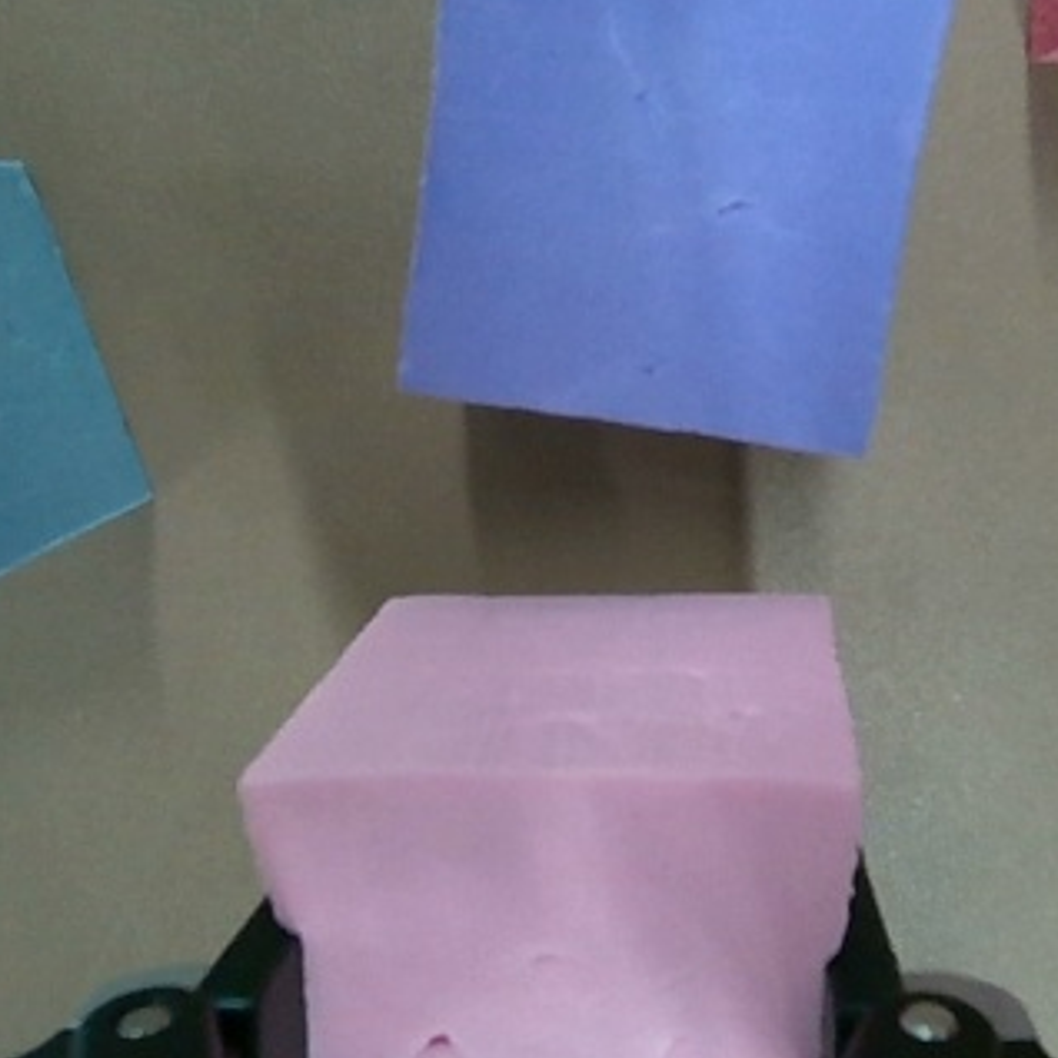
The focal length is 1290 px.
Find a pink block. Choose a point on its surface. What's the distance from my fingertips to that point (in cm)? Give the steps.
Where the fingertips would meet: pixel (578, 950), depth ≈ 16.4 cm
Pink block: pixel (557, 830), depth ≈ 12.5 cm
Forward = object depth - fingertip depth = 12.5 - 16.4 = -3.9 cm
Right of the fingertips ≈ 0.0 cm
Down from the fingertips ≈ -2.7 cm
Straight-line distance = sqrt(forward^2 + right^2 + down^2) = sqrt((-3.9)^2 + 0.0^2 + (-2.7)^2) = 4.7 cm
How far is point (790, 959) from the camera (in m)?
0.128
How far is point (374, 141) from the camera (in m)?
0.212
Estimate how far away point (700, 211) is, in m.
0.155
